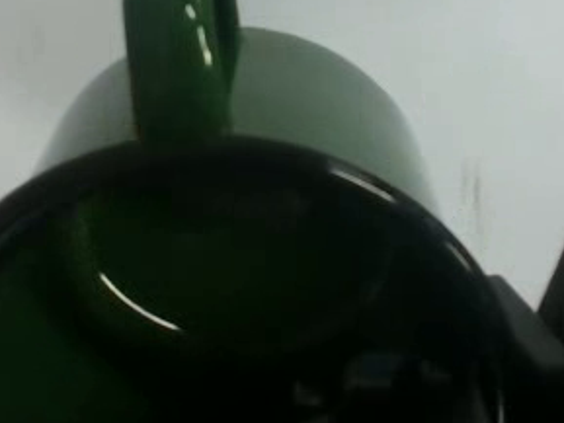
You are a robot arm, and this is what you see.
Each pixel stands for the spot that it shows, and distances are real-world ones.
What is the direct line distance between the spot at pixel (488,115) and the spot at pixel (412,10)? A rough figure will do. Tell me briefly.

Somewhere around 0.04 m.

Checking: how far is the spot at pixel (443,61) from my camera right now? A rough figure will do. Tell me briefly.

I'd estimate 0.38 m.

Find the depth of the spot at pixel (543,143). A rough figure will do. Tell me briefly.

About 0.38 m.

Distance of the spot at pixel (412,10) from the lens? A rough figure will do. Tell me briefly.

Looks like 0.37 m.

